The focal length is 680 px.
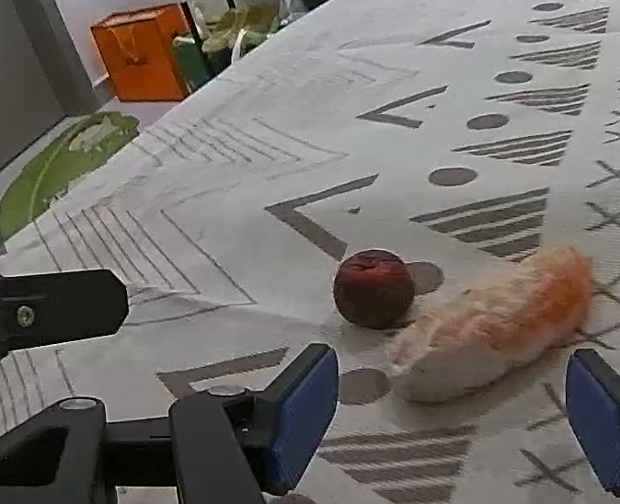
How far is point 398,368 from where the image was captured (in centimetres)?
18.8

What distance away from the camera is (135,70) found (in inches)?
96.82

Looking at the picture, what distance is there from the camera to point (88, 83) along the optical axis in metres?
2.665

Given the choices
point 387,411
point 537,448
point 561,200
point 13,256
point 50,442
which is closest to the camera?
point 50,442

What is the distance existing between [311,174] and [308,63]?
0.471 feet

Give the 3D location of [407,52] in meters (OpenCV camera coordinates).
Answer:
(0.054, -0.113, 0.378)

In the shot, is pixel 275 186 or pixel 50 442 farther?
pixel 275 186

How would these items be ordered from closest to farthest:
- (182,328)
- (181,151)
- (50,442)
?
(50,442) < (182,328) < (181,151)

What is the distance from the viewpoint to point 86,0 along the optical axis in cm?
255.6

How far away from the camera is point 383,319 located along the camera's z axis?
0.711 feet

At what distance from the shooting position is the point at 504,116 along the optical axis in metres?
0.286

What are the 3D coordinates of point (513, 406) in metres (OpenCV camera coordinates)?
(0.054, 0.043, 0.178)

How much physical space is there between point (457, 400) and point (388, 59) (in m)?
0.245

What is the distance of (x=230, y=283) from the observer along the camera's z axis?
26.1cm

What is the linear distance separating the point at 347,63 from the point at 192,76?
1.951 metres

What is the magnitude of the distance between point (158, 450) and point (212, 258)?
18.4 cm

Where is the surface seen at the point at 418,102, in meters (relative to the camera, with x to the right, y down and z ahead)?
(0.051, -0.072, 0.324)

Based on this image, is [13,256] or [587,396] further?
[13,256]

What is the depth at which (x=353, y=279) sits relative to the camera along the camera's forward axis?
0.216 meters

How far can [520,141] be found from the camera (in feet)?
0.875

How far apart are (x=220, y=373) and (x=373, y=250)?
66mm

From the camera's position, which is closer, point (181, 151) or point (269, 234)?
point (269, 234)

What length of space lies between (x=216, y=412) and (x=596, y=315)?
13.8 centimetres
